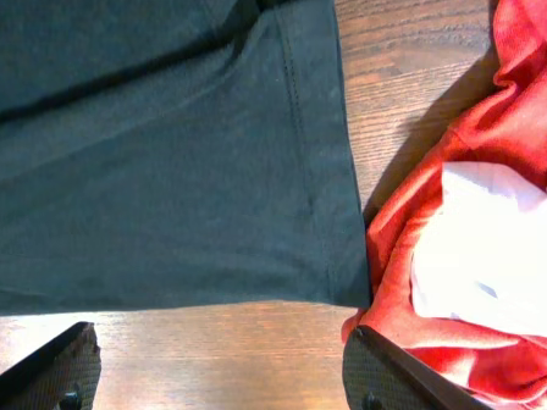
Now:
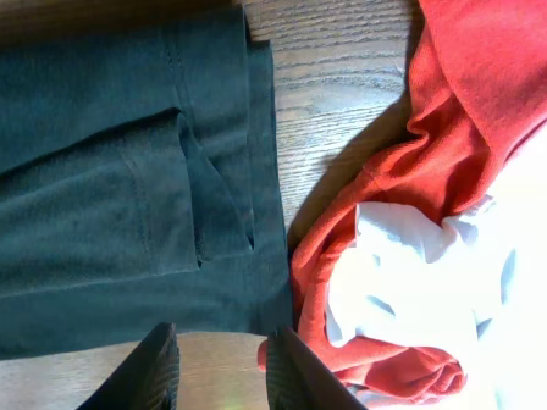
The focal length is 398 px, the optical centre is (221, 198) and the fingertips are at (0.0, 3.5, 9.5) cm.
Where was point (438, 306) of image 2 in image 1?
out of view
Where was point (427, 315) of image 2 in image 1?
[537, 296]
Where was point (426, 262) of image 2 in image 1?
[528, 227]
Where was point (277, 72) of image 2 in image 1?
[358, 36]
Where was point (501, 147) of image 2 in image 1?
out of view
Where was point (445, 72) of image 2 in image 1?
[530, 16]
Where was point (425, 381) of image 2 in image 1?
[542, 382]
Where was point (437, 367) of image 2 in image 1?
out of view
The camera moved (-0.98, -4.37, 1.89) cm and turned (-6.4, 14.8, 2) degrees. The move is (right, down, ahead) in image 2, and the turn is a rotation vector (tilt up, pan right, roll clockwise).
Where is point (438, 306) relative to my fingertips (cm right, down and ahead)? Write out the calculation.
In image 1: out of view, so can't triangulate
Estimated depth ≈ 21.2 cm
Right of the camera = (x - centre x) * depth / focal length = (438 - 221) * 21.2 / 398 = 11.6 cm
Down from the camera = (y - centre y) * depth / focal length = (306 - 198) * 21.2 / 398 = 5.8 cm
Offset = (right, down, depth) - fingertips = (11.6, 5.8, 21.2) - (0.0, 3.5, 9.5) = (11.6, 2.3, 11.7) cm
Between the fingers? no
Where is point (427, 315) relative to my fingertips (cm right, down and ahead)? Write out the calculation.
In image 1: (537, 296)
Lens distortion: small
With the camera's turn undone = (537, 296) rotated by (6.4, -14.8, -2) degrees = (393, 231)
Shift in y = 231 - 315 = -84 px
Pixels from centre = 231 - 198 = 33 px
Depth = (focal length * move down - pixels from centre * move ahead) / shift = (398 * (-4.37) - 33 * 1.89) / (-84) = (-1739.26 - 62.37) / (-84) = -1801.63 / (-84) = 21.4 cm
Right of the camera ≈ 11.2 cm
Down from the camera ≈ 6.4 cm
Offset = (right, down, depth) - fingertips = (11.2, 6.4, 21.4) - (0.0, 3.5, 9.5) = (11.2, 2.9, 11.9) cm
Between the fingers? no
